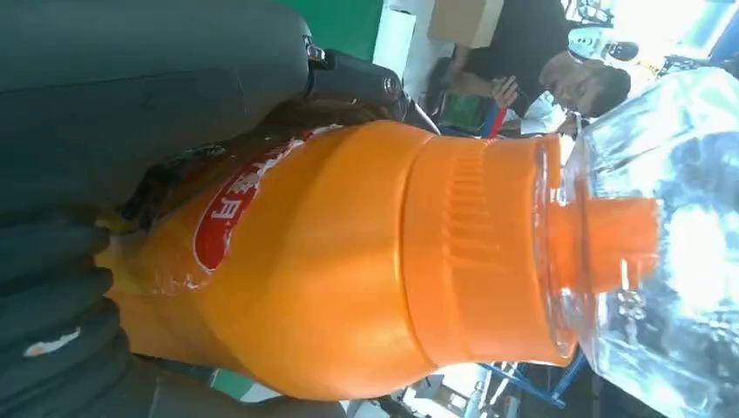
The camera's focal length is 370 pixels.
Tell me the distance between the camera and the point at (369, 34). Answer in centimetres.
67.8

